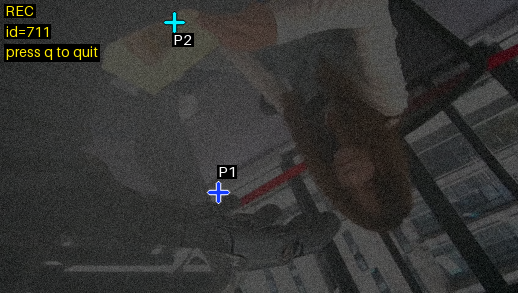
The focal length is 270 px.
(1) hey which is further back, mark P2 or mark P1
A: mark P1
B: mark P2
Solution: A
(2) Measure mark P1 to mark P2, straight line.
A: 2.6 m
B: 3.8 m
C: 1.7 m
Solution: B
